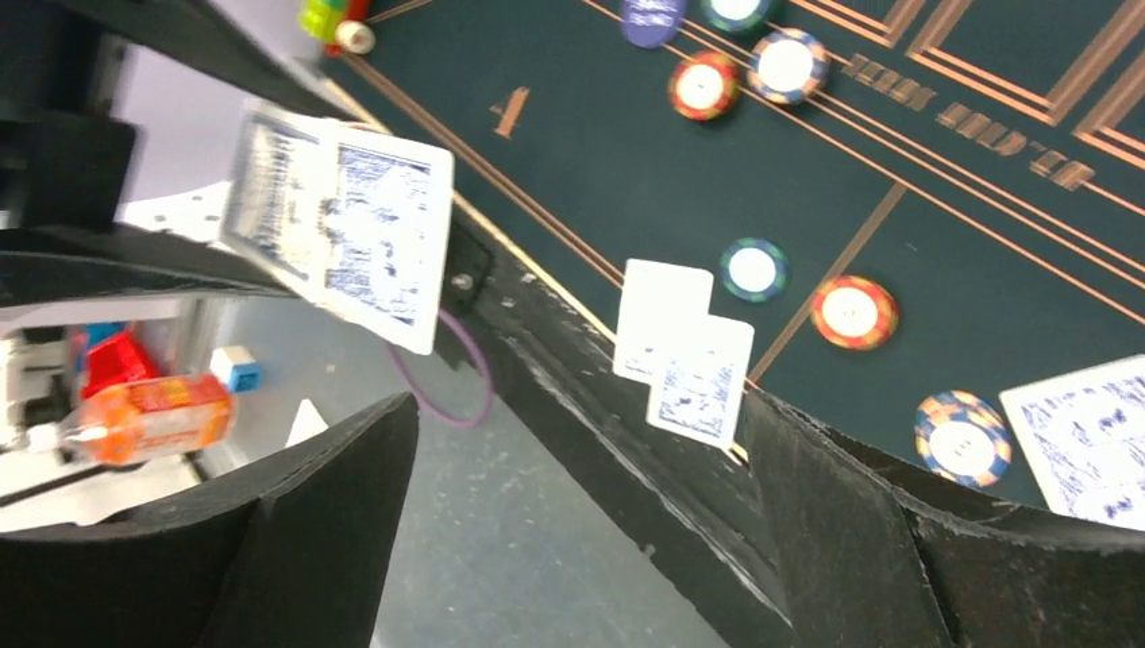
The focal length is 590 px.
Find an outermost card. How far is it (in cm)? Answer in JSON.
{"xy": [697, 384], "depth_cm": 41.2}
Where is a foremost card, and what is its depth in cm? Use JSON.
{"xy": [666, 296], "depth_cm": 42.0}
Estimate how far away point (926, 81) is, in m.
0.317
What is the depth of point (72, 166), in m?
0.201
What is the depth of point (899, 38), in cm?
32.2
